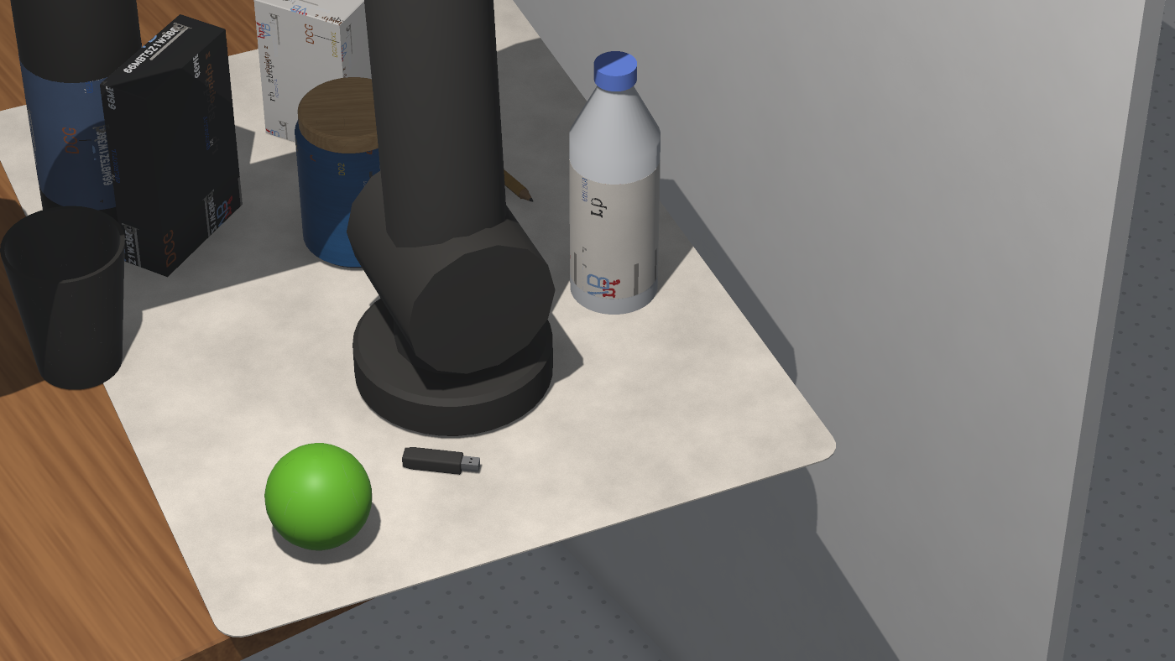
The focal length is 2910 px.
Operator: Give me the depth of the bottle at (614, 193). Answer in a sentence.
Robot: It's about 2.05 metres away.
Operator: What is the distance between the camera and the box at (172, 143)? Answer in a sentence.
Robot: The depth is 2.10 metres.
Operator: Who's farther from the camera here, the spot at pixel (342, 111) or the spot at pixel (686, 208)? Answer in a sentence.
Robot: The spot at pixel (686, 208) lies farther out.
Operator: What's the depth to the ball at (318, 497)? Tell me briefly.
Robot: About 1.89 metres from the camera.
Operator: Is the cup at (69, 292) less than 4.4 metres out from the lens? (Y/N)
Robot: Y
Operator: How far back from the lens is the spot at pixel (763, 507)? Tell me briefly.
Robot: About 2.82 metres.
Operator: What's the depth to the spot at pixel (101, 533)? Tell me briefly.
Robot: 1.95 metres from the camera.
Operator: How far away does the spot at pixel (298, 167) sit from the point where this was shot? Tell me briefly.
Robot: Looks like 2.13 metres.
